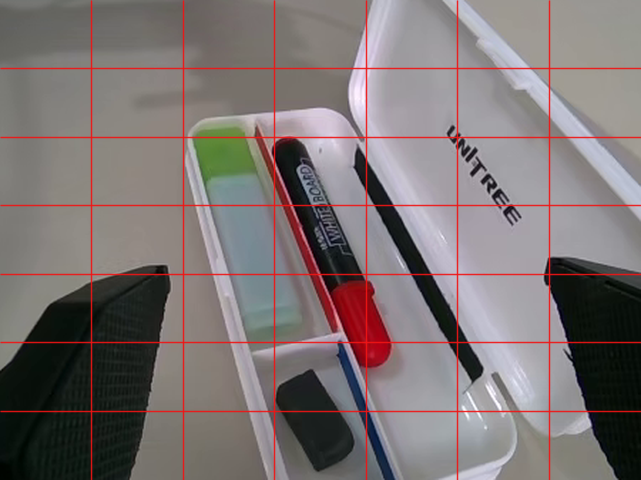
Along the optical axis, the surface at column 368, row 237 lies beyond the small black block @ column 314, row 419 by 7.1 centimeters.
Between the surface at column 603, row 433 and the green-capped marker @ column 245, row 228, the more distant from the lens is the green-capped marker @ column 245, row 228.
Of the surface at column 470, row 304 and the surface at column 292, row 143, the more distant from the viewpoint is the surface at column 292, row 143.
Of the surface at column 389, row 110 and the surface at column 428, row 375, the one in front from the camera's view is the surface at column 428, row 375.
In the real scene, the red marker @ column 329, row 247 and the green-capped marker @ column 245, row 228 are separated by 4.4 centimeters, point to point.
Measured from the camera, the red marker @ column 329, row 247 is 25.5 centimeters away.
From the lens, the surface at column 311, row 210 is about 26.8 centimeters away.
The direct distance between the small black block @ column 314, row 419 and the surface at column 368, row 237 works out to 10.1 centimeters.
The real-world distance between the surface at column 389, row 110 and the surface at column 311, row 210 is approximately 6.9 centimeters.
